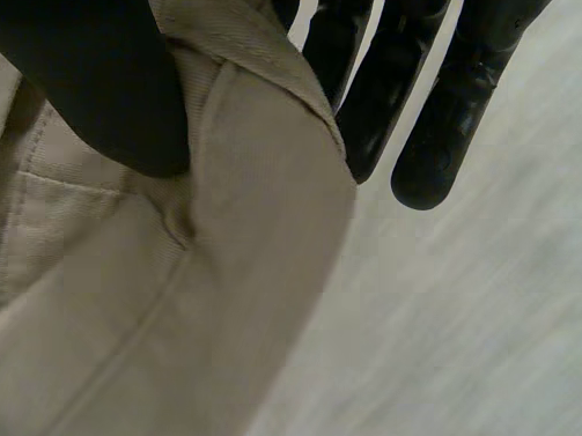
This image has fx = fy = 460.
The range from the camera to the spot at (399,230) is 20.4 inches.
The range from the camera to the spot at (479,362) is 18.3 inches.
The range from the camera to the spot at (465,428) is 18.0 inches.
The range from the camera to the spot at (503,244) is 18.7 inches.
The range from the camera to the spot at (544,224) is 18.3 inches.
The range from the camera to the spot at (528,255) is 18.4 inches.
